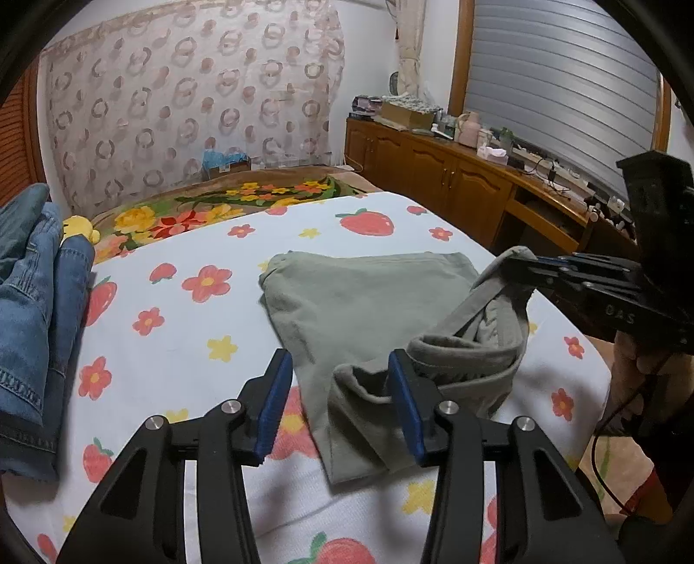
Prompt: What's the 3D distance the sheet at column 174, row 347 to point column 441, row 375 (cm)?
Response: 20.1 centimetres

Prompt: Is the gap between the camera and the pants at column 347, row 300 smaller than 10 centimetres? (Y/N)
Response: N

